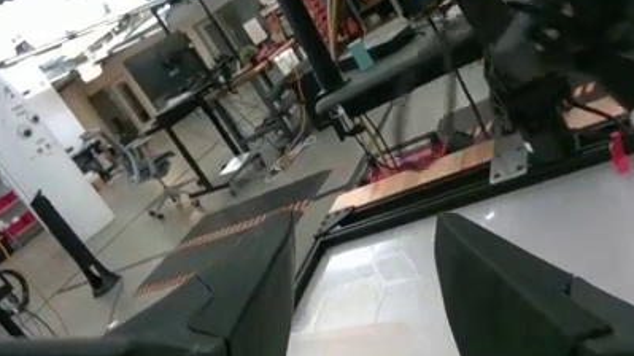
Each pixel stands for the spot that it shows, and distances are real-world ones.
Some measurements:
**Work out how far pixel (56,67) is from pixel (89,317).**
261 cm

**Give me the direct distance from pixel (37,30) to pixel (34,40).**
9 cm

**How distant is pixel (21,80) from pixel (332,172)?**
331 cm

